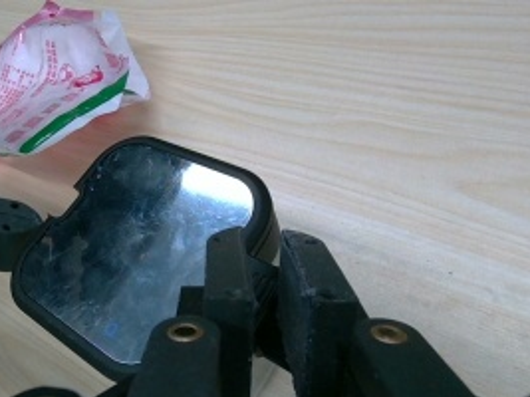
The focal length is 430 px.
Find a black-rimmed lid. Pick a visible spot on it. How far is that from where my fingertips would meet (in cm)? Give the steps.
Where the fingertips would meet: pixel (257, 271), depth ≈ 11.2 cm
Black-rimmed lid: pixel (132, 247), depth ≈ 12.1 cm
Ahead = object depth − fingertip depth = 12.1 − 11.2 = 0.9 cm
Right of the fingertips ≈ -3.4 cm
Down from the fingertips ≈ -0.6 cm
Total distance = √(ahead² + right² + down²) = √(0.9² + (-3.4)² + (-0.6)²) = 3.6 cm
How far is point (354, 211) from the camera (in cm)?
21.4
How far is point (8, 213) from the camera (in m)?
0.16
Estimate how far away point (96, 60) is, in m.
0.27
